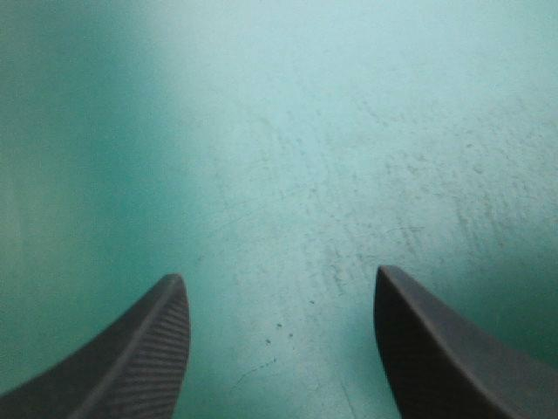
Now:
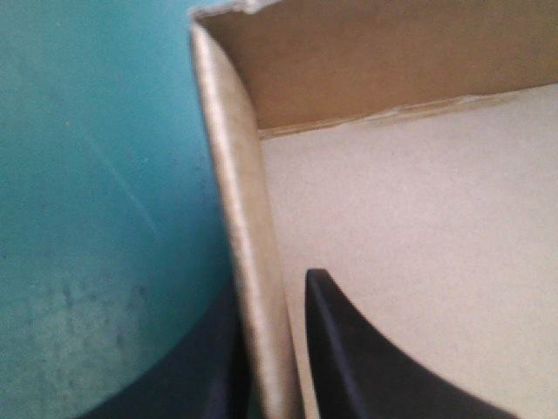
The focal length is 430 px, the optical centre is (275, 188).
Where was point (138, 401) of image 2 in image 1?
on the gripper
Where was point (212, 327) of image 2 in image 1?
on the gripper
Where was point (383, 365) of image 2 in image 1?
on the gripper
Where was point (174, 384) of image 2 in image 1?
on the gripper
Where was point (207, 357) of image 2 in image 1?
on the gripper
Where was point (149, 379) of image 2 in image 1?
on the gripper
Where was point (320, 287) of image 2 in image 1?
on the gripper
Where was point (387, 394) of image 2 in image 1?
on the gripper
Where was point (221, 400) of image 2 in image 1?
on the gripper
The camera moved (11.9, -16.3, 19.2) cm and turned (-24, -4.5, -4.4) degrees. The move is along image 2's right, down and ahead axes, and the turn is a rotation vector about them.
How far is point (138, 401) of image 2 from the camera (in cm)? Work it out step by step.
In image 1: it moves with the camera, so can't triangulate
Depth by eye ≈ 6.4 cm
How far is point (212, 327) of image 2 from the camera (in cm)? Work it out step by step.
In image 1: it moves with the camera, so can't triangulate
Depth by eye ≈ 8.7 cm
